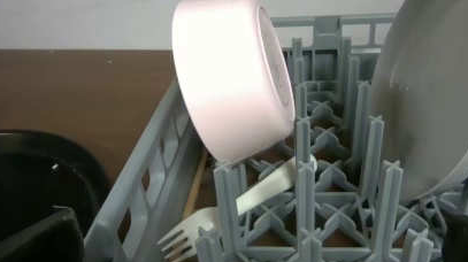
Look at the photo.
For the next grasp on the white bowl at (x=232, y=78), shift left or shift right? left
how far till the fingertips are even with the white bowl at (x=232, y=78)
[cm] 13 cm
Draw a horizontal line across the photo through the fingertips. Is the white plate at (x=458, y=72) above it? yes
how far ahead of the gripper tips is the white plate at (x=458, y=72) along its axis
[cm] 16 cm
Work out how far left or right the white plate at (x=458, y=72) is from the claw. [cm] 13 cm right
